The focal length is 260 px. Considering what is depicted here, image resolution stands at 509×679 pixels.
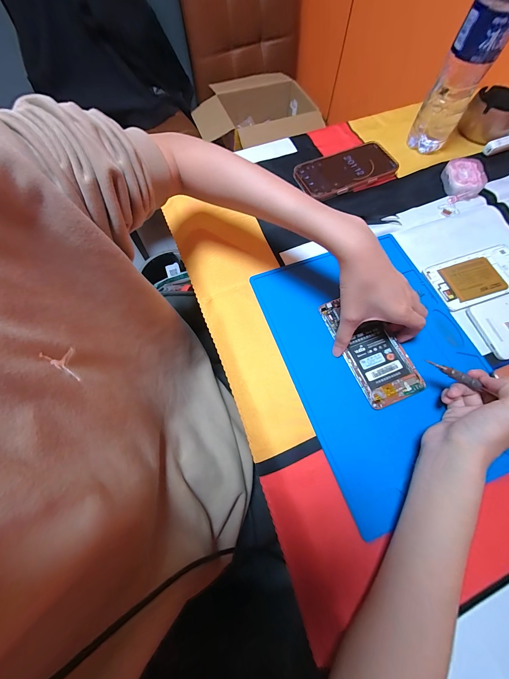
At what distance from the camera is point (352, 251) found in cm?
24.0

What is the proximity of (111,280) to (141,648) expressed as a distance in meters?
0.286

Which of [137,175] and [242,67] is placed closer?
[137,175]

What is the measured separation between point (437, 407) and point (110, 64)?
4.652ft

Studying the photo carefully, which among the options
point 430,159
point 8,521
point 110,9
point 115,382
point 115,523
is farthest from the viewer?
point 110,9

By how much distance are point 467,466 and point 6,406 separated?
342 millimetres

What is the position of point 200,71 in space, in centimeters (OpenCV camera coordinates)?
(-20.0, -99.2, 94.8)

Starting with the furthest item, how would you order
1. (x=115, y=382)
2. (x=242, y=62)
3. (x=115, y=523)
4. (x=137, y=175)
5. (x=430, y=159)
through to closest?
(x=242, y=62) > (x=430, y=159) > (x=115, y=382) > (x=137, y=175) > (x=115, y=523)

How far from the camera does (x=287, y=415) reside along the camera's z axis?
0.950 feet

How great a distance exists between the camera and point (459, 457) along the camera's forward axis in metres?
0.214

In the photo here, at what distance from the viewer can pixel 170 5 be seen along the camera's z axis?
1055 millimetres

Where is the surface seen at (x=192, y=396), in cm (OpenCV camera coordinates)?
(-9.9, 9.2, 41.0)

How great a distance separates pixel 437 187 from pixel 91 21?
3.876ft

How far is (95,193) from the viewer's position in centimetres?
20.0

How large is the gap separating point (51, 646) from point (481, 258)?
57.8 cm

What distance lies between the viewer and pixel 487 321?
0.327m

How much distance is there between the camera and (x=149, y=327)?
308mm

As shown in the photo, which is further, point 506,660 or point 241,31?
point 241,31

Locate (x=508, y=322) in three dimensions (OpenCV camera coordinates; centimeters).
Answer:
(32.2, -2.1, 32.5)

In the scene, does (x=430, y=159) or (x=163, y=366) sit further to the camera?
(x=430, y=159)

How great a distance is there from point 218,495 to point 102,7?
4.584 ft

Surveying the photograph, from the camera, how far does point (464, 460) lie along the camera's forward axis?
0.689ft

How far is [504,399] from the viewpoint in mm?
226
